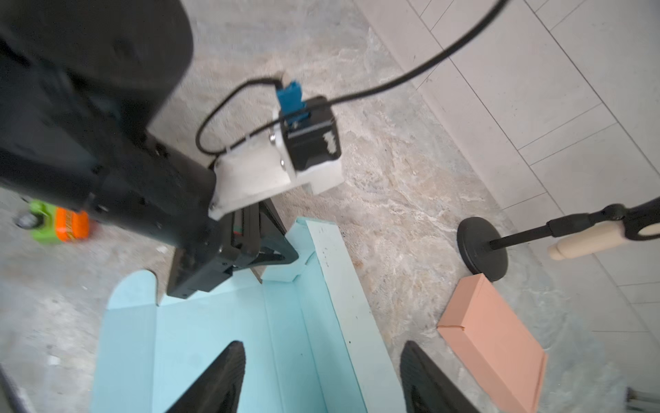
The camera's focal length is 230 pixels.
If the image were cropped to keep only x >= width / 2, would the round-based stand at [484, 260] be cut out?
no
The round-based stand at [484, 260] should sit in the middle of the final image. Adding canvas is not allowed, only trimming: which side, left or right?
left
